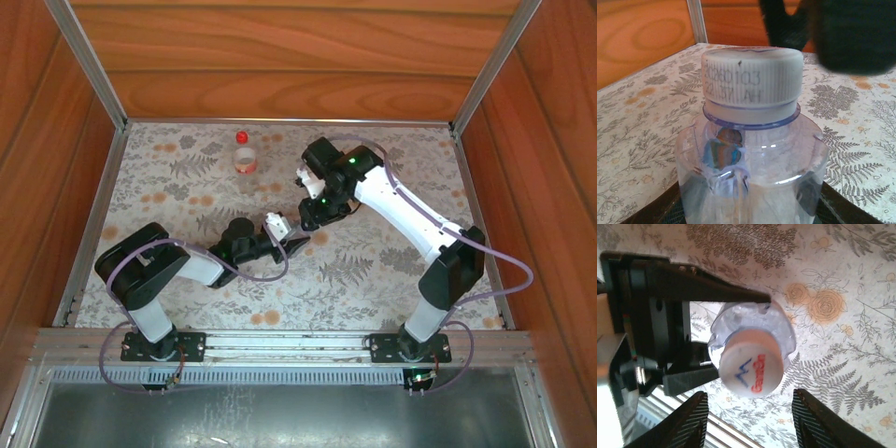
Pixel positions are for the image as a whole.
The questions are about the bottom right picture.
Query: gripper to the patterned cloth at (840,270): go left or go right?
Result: right
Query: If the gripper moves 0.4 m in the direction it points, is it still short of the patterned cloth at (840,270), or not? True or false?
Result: False
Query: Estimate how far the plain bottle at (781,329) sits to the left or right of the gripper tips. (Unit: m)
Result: right: 0.018
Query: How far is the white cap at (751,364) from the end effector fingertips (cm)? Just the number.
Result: 2.4
